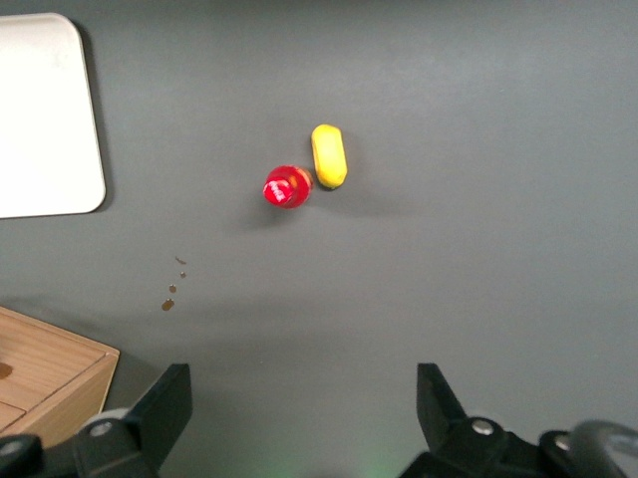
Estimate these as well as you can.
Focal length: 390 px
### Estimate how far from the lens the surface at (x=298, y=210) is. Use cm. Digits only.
55.9

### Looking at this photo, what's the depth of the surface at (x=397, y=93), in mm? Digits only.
529

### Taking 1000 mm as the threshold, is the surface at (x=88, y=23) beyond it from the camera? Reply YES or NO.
NO

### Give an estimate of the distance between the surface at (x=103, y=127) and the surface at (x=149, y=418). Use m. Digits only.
0.552

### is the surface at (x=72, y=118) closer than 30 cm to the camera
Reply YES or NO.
NO

